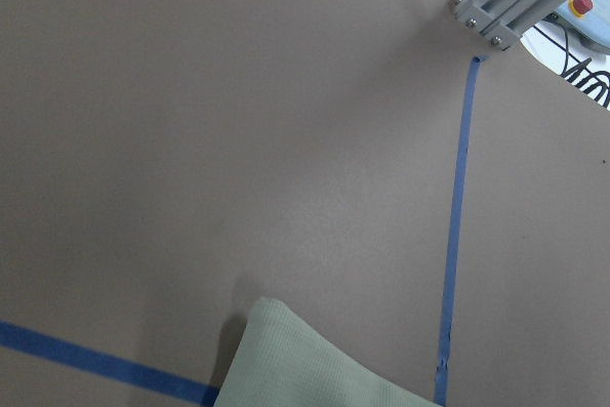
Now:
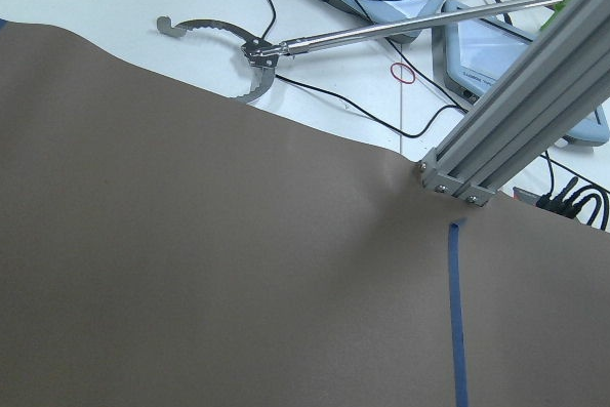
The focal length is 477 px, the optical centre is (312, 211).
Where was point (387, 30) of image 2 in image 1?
out of view
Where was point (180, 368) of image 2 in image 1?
[226, 99]
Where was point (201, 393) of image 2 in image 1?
[243, 122]
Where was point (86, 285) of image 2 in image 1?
[148, 9]
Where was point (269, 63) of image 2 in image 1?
out of view
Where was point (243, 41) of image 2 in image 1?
out of view
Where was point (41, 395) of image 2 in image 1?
[107, 83]
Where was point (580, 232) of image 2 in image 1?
[584, 100]
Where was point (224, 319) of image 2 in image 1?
[266, 72]
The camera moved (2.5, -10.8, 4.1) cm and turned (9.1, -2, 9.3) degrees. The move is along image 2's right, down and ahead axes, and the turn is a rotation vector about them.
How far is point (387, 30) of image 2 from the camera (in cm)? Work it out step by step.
Same point in image 1: out of view, so can't triangulate
Depth by eye ≈ 66.5 cm
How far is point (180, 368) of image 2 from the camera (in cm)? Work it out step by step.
Same point in image 1: (226, 99)
Lens distortion: small
Without the rotation = (226, 99) rotated by (-9.1, 2, -9.3) degrees = (234, 190)
Shift in y = 190 - 368 = -178 px
Pixels from centre = 190 - 211 = -21 px
Depth = (focal length · move down - pixels from centre · move ahead) / shift = (477 · (-10.8) - (-21) · 4.1) / (-178) = (-5151.6 - (-86.1)) / (-178) = -5065.5 / (-178) = 28.5 cm
